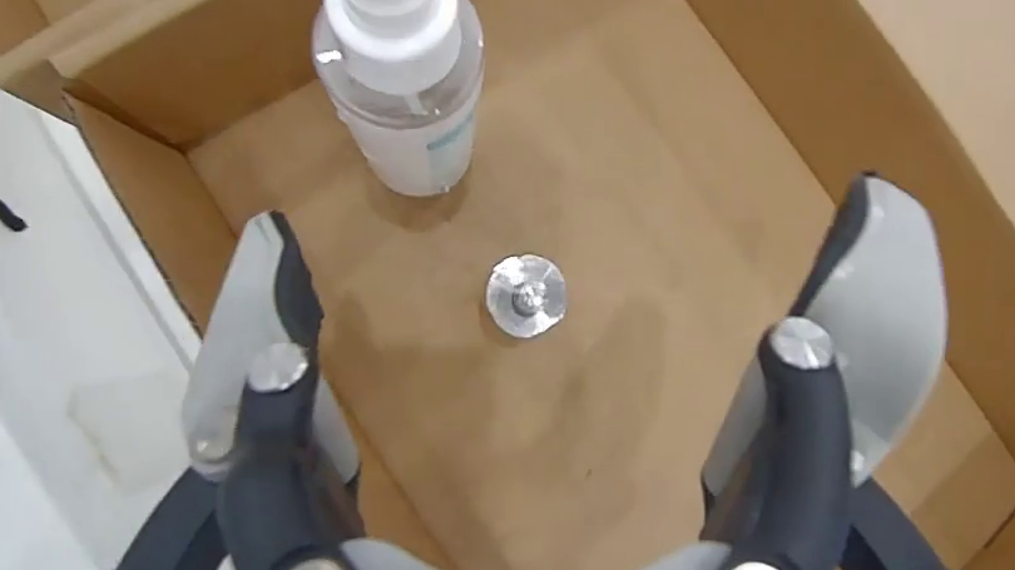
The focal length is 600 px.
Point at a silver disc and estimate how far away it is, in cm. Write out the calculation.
Position in the image: (525, 295)
Edges: (526, 254), (526, 337)
Size in pixels = 337 - 254 = 83 px
Real size ≈ 3.0 cm
Distance = focal length · real size / size in pixels = 600 · 3.0 / 83 = 21.7 cm
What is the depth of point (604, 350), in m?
0.223
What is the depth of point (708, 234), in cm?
23.7
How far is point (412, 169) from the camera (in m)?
0.178
